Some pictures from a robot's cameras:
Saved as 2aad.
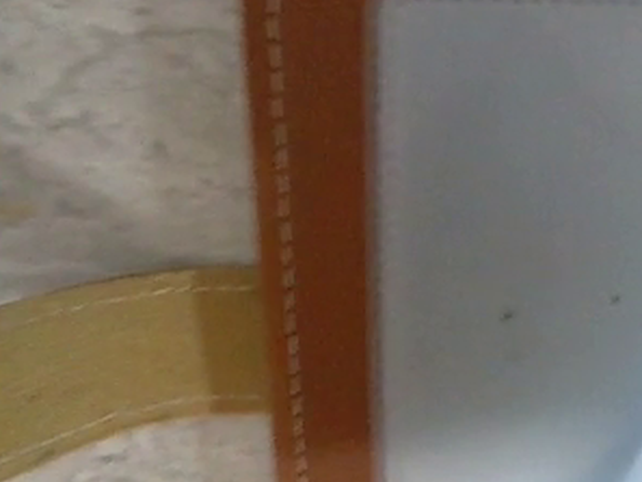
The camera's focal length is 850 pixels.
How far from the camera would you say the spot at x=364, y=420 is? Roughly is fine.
Roughly 0.12 m

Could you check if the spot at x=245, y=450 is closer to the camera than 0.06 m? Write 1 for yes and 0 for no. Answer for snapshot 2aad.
0

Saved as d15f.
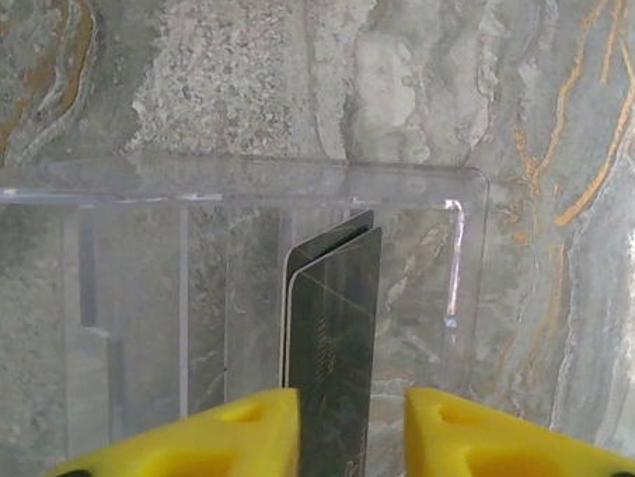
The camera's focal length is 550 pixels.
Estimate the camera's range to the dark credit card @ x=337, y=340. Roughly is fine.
Roughly 0.12 m

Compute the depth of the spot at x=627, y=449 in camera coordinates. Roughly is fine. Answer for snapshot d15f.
Roughly 0.16 m

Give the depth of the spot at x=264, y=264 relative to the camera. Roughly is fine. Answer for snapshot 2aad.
Roughly 0.12 m

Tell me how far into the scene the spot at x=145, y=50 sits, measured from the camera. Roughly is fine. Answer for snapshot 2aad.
Roughly 0.11 m

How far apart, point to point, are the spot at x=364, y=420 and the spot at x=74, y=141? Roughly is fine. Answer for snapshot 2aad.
Roughly 0.05 m

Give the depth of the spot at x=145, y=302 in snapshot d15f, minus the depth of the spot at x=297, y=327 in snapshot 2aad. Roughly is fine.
0.04 m

